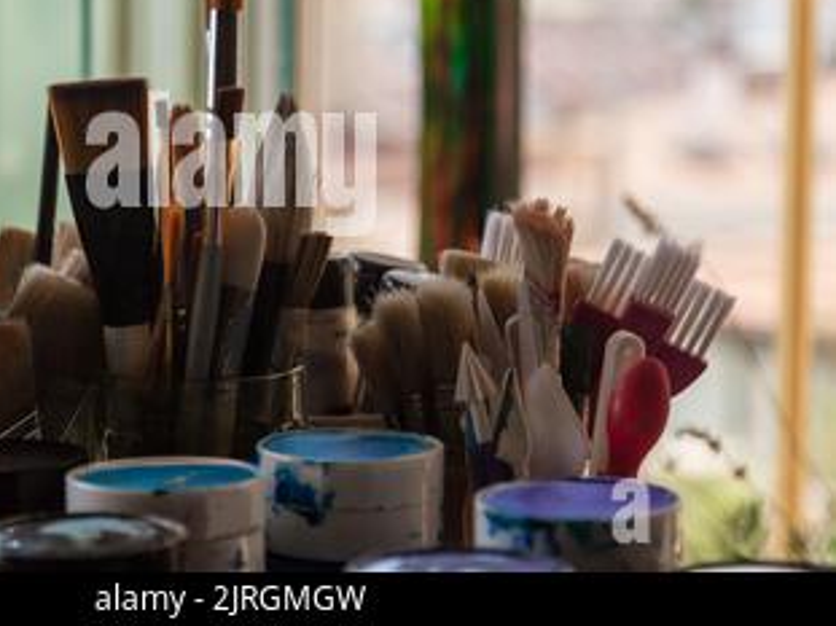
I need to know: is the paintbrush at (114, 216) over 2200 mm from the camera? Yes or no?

no

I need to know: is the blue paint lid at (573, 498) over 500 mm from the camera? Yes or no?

yes

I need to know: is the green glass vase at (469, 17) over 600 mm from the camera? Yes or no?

yes

